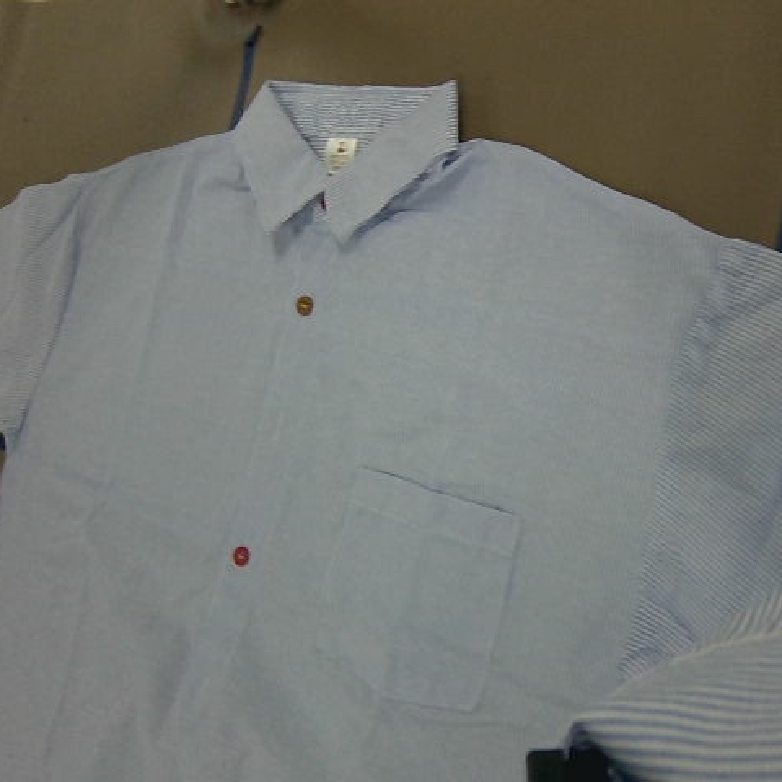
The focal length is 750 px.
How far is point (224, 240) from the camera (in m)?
0.539
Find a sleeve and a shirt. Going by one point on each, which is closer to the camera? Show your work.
Sleeve: pixel (26, 240), depth ≈ 64.4 cm
Shirt: pixel (417, 443), depth ≈ 43.7 cm
Compare the depths: 43.7 < 64.4
Closer: shirt
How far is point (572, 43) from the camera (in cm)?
43.6
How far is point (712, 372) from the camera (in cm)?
37.0
